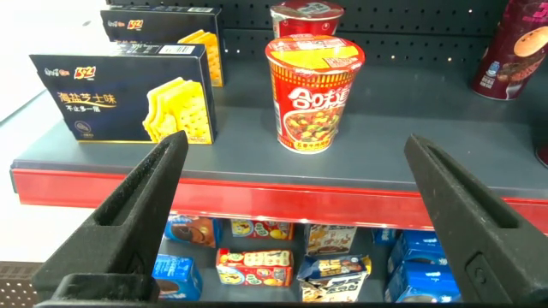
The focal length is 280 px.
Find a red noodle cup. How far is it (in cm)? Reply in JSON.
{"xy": [301, 16], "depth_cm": 33.7}
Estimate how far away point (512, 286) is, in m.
0.07
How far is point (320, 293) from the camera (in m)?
0.47
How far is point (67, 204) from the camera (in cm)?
30.2
